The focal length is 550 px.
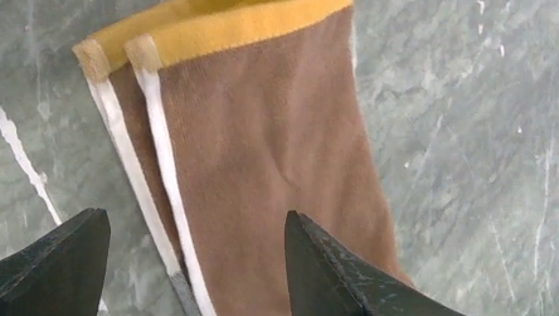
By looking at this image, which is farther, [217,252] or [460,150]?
[460,150]

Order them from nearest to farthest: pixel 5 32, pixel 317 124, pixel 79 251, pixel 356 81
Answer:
pixel 79 251 → pixel 5 32 → pixel 317 124 → pixel 356 81

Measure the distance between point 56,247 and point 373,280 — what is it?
0.062m

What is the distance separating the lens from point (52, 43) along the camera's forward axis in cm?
21.8

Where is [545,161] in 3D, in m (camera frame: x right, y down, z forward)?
(0.219, 0.003, 0.478)

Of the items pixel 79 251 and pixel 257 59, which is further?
pixel 257 59

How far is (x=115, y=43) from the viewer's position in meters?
0.214

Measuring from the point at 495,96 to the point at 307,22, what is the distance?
23.5 cm

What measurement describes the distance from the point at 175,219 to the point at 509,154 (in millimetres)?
297

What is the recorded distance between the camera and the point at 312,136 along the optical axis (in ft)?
0.923

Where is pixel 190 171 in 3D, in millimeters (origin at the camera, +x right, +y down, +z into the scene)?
(-40, 6, 237)

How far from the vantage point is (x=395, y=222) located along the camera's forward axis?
14.46 inches

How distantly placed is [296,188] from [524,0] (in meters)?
0.269

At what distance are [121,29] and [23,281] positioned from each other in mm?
150

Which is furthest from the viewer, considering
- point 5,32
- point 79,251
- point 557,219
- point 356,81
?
point 557,219

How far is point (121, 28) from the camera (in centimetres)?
21.7

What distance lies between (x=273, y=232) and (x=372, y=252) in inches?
3.25

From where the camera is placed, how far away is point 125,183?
0.244 m

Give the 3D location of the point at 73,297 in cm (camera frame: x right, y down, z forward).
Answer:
(-4.4, 3.0, 11.1)

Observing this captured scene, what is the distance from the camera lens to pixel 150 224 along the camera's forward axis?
255 mm

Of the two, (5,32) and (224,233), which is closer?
(5,32)

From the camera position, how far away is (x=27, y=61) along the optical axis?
0.696 feet

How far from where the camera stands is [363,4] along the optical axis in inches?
12.94
